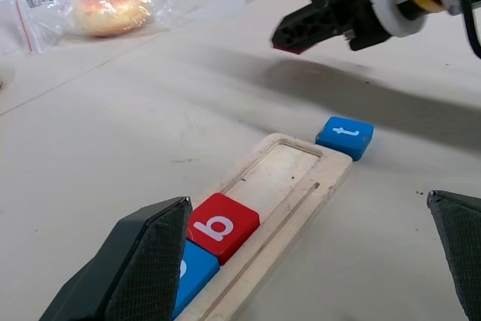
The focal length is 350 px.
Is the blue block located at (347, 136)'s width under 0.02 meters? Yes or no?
No.
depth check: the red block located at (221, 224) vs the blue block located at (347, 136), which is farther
The blue block.
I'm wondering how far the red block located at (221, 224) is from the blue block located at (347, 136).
About 10.4 centimeters.
